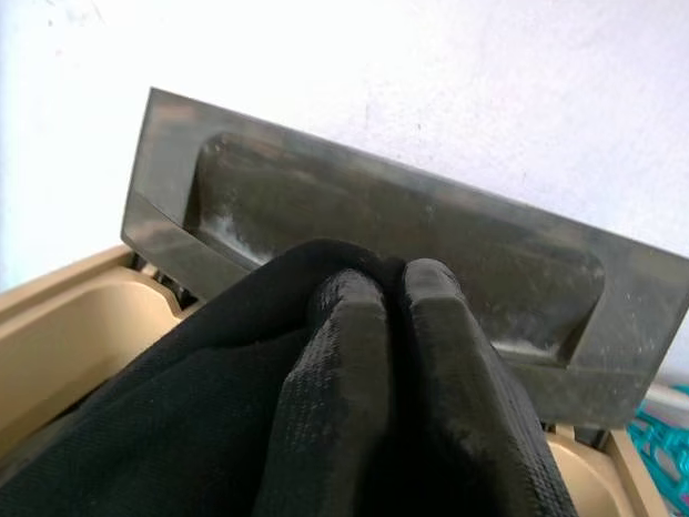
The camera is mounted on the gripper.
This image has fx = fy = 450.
> What's the depth to the spot at pixel (120, 303) in centimeters? A rough figure will do.
Its depth is about 37 centimeters.
> the depth at the spot at pixel (211, 495) in centimeters? A rough figure will do.
Estimated at 7 centimeters.
> Who is nearer to the camera, the spot at pixel (538, 174) or the spot at pixel (149, 317)?
The spot at pixel (149, 317) is closer.
